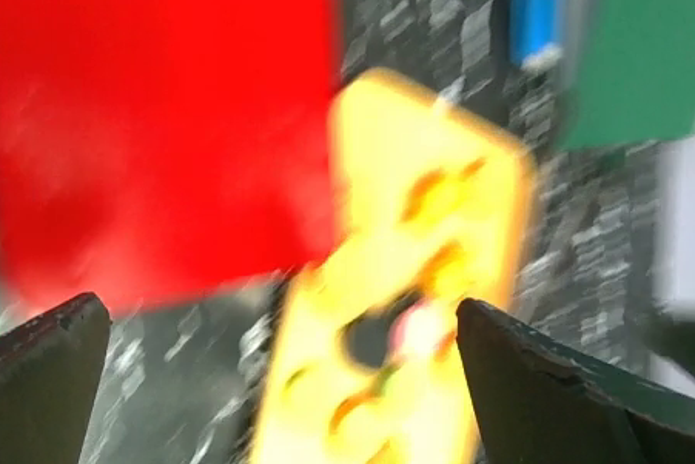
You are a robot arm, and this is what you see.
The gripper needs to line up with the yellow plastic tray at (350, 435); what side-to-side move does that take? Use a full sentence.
I need to move sideways to line up with the yellow plastic tray, and the move is 1.7 in right.
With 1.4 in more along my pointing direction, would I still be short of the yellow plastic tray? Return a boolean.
true
